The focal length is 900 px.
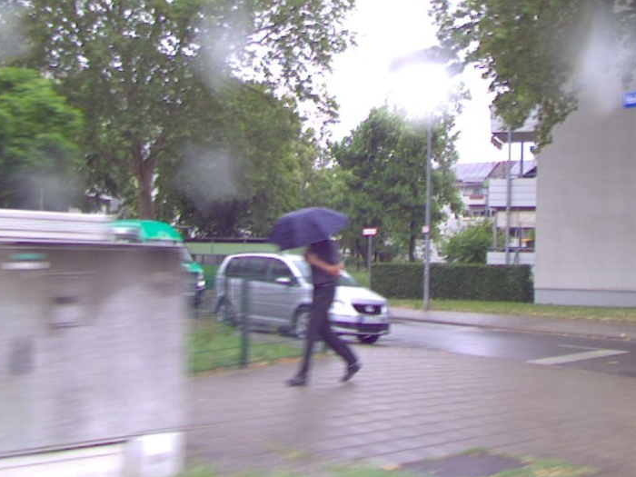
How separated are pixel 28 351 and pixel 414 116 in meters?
57.0

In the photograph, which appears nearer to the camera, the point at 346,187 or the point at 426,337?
the point at 426,337

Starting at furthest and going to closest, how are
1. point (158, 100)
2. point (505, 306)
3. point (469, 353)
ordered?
1. point (158, 100)
2. point (505, 306)
3. point (469, 353)

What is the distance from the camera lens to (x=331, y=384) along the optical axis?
9.63 meters

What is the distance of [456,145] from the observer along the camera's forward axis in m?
69.7

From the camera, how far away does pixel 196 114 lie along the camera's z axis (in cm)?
3763

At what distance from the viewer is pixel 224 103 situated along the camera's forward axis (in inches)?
1430

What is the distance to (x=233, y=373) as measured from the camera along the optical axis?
1011cm

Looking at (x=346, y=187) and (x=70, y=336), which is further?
(x=346, y=187)

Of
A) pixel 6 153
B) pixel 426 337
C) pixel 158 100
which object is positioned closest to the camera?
pixel 6 153

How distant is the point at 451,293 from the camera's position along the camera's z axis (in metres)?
31.5

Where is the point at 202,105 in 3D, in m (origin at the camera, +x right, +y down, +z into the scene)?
(-4.94, -5.41, 38.37)

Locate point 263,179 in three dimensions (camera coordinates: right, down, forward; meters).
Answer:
(-2.95, -3.02, 48.33)

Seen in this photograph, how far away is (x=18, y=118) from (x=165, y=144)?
2612cm

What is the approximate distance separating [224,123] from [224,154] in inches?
62.3

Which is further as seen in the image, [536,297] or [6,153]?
[536,297]

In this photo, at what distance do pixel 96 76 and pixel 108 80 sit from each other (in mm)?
527

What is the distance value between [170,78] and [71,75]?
6335 mm

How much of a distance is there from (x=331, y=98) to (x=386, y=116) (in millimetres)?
18124

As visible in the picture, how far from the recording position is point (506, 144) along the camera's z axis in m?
36.0

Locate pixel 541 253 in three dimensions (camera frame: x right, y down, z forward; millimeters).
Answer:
(7491, 506, 30366)

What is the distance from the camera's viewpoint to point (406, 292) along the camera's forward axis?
32.0 metres

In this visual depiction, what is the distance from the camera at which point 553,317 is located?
23.3 m
